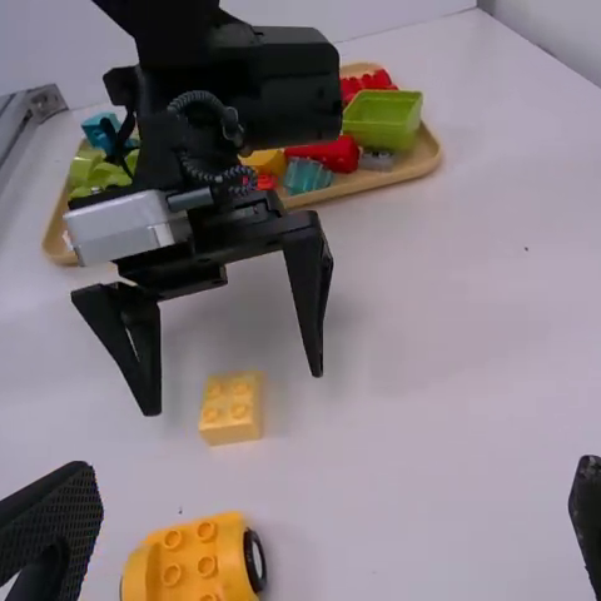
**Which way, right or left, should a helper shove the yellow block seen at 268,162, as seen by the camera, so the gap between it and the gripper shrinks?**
Right

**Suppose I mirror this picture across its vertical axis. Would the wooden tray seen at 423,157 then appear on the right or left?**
Left

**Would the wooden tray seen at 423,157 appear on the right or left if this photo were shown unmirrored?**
Right

